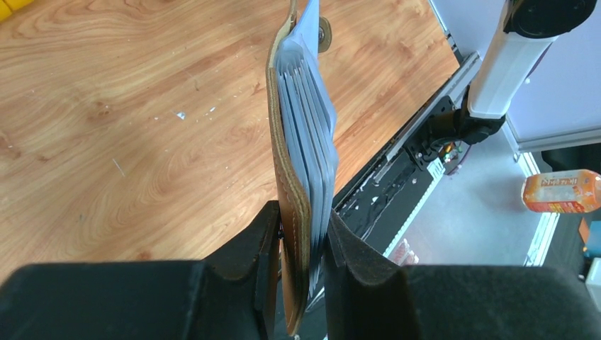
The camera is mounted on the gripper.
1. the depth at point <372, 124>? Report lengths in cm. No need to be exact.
55
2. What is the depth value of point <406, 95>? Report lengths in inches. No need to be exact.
24
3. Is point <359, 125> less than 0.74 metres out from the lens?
yes
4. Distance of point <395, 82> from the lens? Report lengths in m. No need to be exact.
0.60
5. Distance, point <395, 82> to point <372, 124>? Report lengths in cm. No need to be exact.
12
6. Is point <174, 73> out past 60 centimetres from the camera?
no
